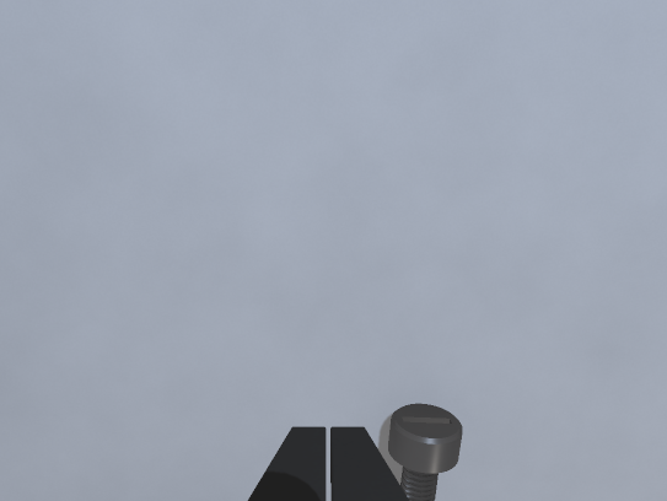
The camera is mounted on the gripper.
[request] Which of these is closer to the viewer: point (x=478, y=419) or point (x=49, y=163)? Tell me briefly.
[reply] Point (x=49, y=163), it seems.
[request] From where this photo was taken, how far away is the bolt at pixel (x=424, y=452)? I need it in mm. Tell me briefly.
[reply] Roughly 242 mm.
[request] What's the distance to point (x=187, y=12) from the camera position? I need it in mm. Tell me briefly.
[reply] I'd estimate 220 mm.
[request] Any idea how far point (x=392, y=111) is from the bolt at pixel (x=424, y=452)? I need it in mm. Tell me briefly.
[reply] That's roughly 137 mm.
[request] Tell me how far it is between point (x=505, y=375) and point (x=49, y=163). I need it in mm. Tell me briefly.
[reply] approx 211 mm
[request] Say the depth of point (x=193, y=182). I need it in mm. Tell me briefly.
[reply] About 237 mm from the camera.
